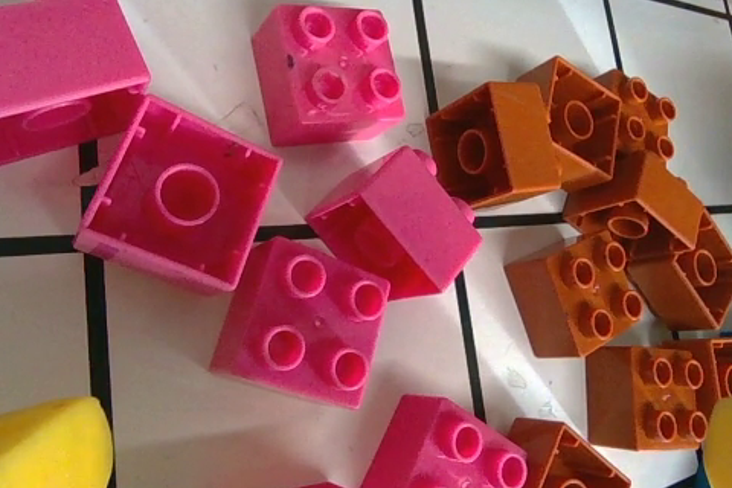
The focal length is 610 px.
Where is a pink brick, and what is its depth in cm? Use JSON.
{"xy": [174, 212], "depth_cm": 12.5}
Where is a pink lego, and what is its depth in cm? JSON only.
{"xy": [44, 73], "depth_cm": 10.6}
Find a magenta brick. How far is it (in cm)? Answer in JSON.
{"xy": [446, 471], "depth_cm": 14.5}
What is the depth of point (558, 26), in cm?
23.4
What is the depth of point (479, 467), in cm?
15.0
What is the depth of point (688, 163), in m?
0.26
